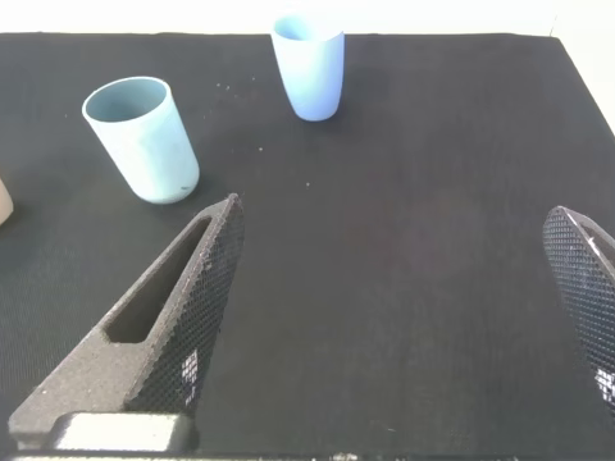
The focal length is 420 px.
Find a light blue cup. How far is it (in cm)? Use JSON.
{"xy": [309, 65], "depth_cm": 45.7}
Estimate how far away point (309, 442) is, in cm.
32.0
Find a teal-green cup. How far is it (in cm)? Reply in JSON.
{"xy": [144, 138], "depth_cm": 37.4}
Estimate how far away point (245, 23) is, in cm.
67.7
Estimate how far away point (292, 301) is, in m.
0.39
